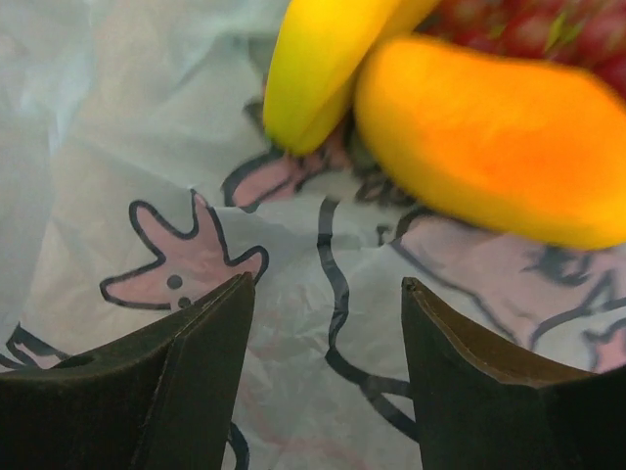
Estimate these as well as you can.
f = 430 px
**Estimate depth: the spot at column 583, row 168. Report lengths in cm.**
About 13.5 centimetres

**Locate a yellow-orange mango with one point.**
column 515, row 137

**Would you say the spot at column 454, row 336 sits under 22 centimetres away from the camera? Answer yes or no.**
Yes

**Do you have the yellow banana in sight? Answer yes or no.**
Yes

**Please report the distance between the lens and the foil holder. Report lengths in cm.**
No foil holder visible

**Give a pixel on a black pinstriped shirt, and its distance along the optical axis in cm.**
Not in frame

